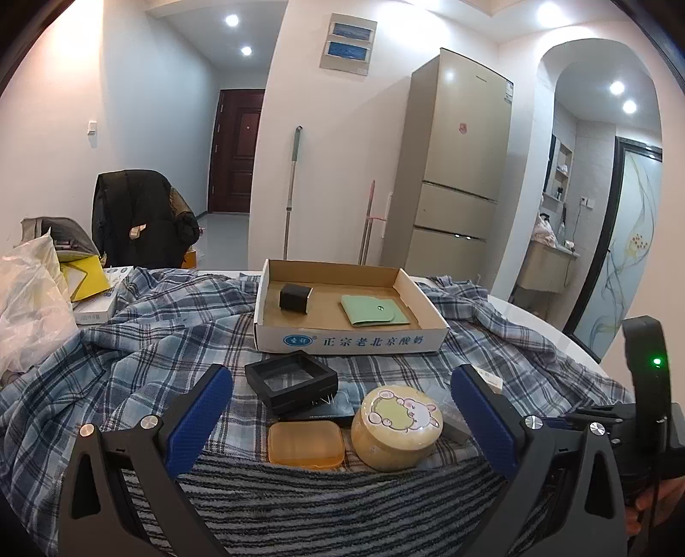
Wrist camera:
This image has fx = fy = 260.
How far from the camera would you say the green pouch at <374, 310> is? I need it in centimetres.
Close to 39.5 cm.
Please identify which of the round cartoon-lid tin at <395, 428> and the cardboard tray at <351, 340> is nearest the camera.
That would be the round cartoon-lid tin.
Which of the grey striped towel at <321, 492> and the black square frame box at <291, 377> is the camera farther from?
It's the black square frame box.
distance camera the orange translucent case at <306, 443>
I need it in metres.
I'd estimate 0.181 m.
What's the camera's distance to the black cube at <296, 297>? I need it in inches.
The black cube at <296, 297> sits about 14.0 in away.
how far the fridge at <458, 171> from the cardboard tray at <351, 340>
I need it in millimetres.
It's about 1305 mm.
